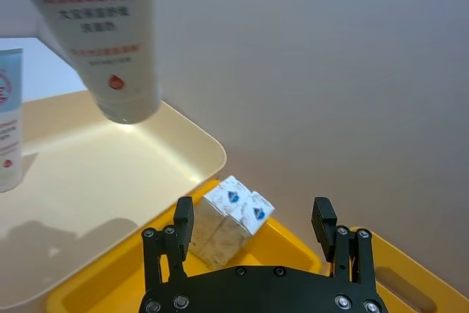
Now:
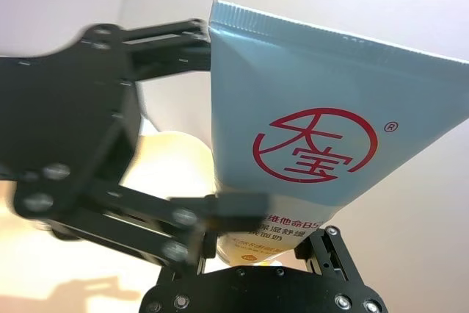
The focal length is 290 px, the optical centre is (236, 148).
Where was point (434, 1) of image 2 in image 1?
out of view
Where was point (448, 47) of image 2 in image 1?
out of view
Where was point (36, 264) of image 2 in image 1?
out of view
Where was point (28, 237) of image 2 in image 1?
out of view
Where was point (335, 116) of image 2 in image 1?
out of view
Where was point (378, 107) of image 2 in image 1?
out of view
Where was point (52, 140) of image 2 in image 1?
out of view
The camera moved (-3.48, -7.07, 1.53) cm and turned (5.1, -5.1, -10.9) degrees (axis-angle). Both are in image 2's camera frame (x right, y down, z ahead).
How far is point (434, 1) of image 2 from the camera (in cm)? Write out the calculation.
In image 1: out of view, so can't triangulate
Estimated depth ≈ 27.5 cm
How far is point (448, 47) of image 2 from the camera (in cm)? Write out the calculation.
In image 1: out of view, so can't triangulate
Estimated depth ≈ 27.3 cm
